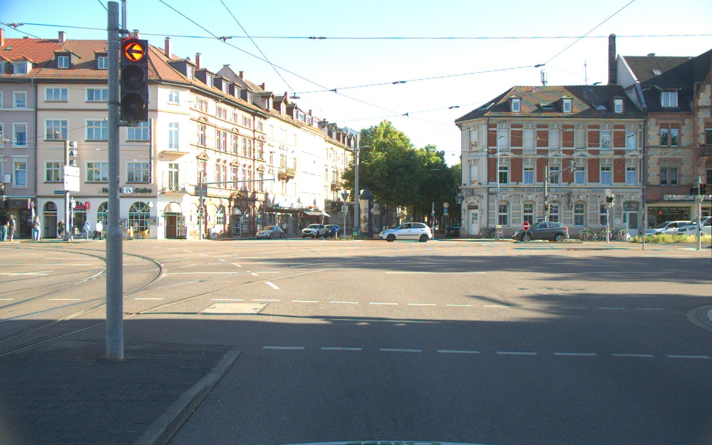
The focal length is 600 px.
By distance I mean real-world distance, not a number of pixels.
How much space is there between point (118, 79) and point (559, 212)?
56.5m

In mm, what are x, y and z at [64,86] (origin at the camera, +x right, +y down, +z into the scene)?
(-28329, -12047, 57049)

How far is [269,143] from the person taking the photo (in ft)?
254

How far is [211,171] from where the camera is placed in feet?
207

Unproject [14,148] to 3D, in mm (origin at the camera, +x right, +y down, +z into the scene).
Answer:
(-33037, -6400, 56890)

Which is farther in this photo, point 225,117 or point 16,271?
point 225,117

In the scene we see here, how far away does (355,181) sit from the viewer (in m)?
61.7

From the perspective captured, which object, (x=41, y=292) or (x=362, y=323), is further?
(x=41, y=292)

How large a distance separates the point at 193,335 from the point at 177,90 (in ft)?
180

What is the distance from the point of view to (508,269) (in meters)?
18.3

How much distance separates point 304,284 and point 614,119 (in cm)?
5244

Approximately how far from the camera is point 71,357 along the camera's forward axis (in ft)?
20.4

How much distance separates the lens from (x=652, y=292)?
12976mm

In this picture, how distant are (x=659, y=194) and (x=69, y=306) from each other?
194ft

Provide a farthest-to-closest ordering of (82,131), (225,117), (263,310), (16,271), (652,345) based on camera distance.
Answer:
(225,117) > (82,131) > (16,271) > (263,310) > (652,345)

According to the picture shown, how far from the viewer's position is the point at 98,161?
57.1m

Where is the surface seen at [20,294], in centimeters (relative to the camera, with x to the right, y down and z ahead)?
(-648, 137, 1135)

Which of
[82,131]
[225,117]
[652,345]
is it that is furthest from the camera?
[225,117]

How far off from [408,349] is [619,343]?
9.26 ft

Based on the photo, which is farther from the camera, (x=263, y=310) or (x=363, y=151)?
(x=363, y=151)

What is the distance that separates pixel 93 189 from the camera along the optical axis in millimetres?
57047

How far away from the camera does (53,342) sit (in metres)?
6.98

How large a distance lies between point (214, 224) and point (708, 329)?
193 feet
